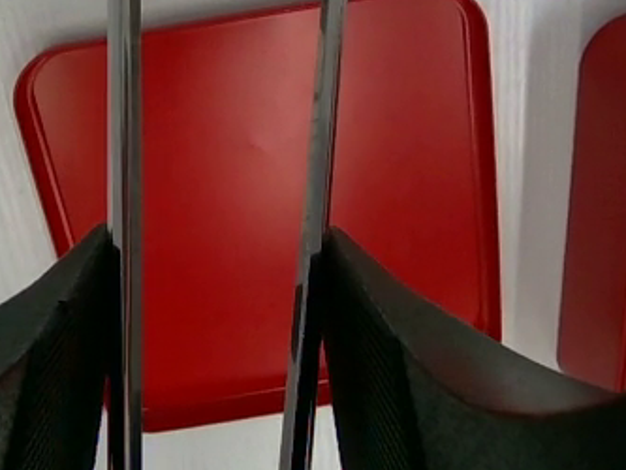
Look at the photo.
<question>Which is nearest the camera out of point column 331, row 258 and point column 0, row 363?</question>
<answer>Point column 0, row 363 is in front.</answer>
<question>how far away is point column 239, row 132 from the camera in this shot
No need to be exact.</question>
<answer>Point column 239, row 132 sits about 30 cm away.</answer>
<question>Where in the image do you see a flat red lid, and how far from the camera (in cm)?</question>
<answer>column 250, row 190, 31 cm</answer>
